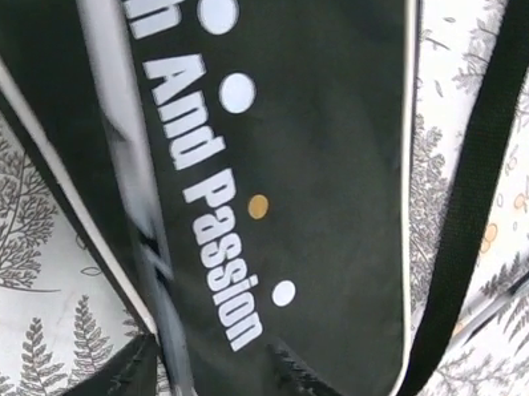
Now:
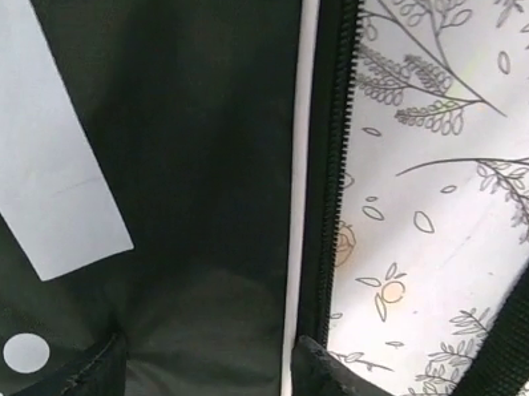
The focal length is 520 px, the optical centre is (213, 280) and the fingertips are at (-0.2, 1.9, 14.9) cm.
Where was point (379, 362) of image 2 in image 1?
[440, 40]
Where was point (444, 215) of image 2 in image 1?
out of view
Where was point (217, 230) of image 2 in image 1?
out of view
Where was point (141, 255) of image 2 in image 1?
out of view
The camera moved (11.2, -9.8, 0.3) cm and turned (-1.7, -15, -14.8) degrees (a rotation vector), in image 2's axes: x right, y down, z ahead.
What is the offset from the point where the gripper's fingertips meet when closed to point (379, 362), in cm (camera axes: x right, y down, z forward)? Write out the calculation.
Match in image 1: (440, 40)
Lens distortion: small
Corrected for the turn = (440, 40) rotated by (1.7, 15, 14.8) degrees = (705, 73)
Parallax in x = 705 - 379 = 326 px
Pixels from centre = 705 - 213 = 492 px
Depth = (focal length · move right - pixels from centre · move ahead) / parallax = (520 · 11.2 - 492 · 0.3) / 326 = (5824 - 147.6) / 326 = 5676.4 / 326 = 17.4 cm
Right of the camera = (x - centre x) · depth / focal length = (379 - 213) · 17.4 / 520 = 5.6 cm
Down from the camera = (y - centre y) · depth / focal length = (362 - 280) · 17.4 / 520 = 2.7 cm
Offset = (right, down, depth) - fingertips = (5.6, 2.7, 17.4) - (-0.2, 1.9, 14.9) = (5.8, 0.8, 2.5) cm
Would the fingertips close on that exact spot? no
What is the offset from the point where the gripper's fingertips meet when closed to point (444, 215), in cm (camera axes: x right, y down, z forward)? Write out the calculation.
Match in image 1: out of view, so can't triangulate
Depth by eye ≈ 14.9 cm
Right of the camera = (x - centre x) · depth / focal length = (444 - 213) · 14.9 / 520 = 6.6 cm
Down from the camera = (y - centre y) · depth / focal length = (215 - 280) · 14.9 / 520 = -1.9 cm
Offset = (right, down, depth) - fingertips = (6.6, -1.9, 14.9) - (-0.2, 1.9, 14.9) = (6.8, -3.8, 0.0) cm
Would the fingertips close on that exact spot? no
